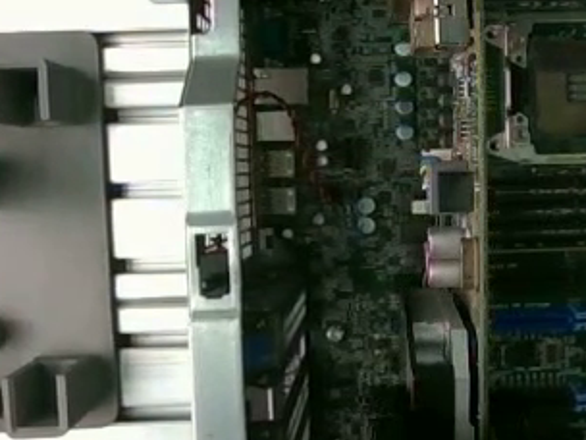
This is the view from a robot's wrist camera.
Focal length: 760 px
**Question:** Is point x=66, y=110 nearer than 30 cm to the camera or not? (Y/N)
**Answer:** N.

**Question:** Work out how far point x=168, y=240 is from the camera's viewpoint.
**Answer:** 41.4 cm.

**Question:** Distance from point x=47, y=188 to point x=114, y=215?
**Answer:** 3.7 cm.

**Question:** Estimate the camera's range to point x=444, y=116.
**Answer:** 36.8 cm.

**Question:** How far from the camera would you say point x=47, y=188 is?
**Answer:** 41.7 cm.

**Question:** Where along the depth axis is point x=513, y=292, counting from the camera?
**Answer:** 37.4 cm.

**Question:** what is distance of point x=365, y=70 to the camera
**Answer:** 37.6 cm.

